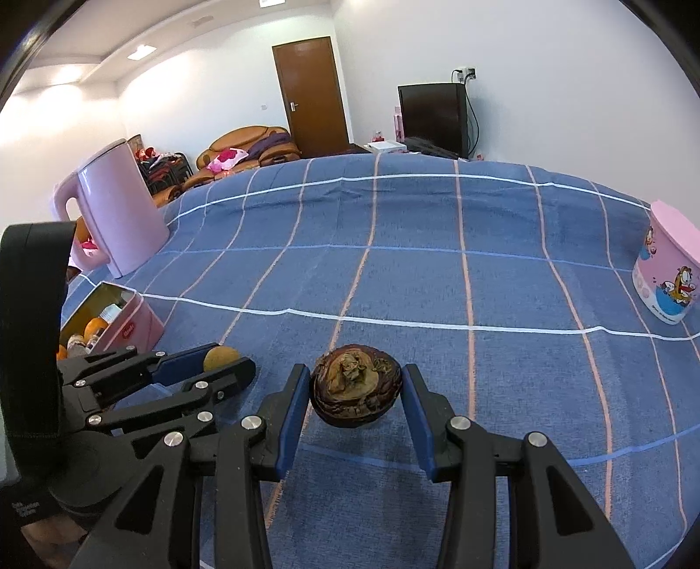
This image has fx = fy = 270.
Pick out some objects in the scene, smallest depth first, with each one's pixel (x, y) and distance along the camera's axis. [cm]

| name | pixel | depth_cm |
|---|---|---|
| black television | [435, 113] | 127.7 |
| white box | [382, 147] | 181.1 |
| brown leather sofa | [243, 138] | 295.7 |
| brown wooden door | [294, 84] | 296.8 |

